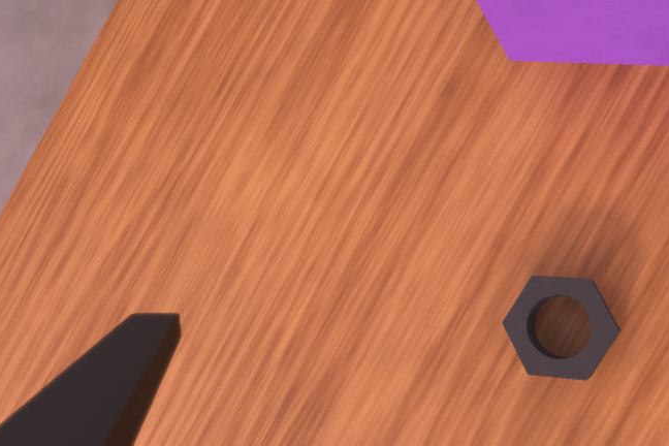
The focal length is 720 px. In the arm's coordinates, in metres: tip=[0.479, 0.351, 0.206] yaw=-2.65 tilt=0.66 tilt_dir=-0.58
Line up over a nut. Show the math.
Nut: pixel (530, 342)
Where the gripper would land, going straight down: (551, 325)
Error right in the image ≈ -0.004 m
Error up in the image ≈ -0.006 m
Image right, in the arm's axes = (cos(yaw), sin(yaw)) = (cos(-2.65), sin(-2.65)) = (-0.882, -0.472)
Image up, in the arm's axes = (-sin(yaw), cos(yaw)) = (0.472, -0.882)
Move = error right * image right + error up * image up = -0.004 * (-0.882, -0.472) + (-0.006) * (0.472, -0.882) = (0.001, 0.007) m
New position = tip + move = (0.479, 0.351) + (0.001, 0.007) = (0.480, 0.358) m
Distance to move = sqrt(0.001^2 + 0.007^2) = 0.007 m
Lined up already (within 0.02 m)? 0.007 < 0.02, so yes
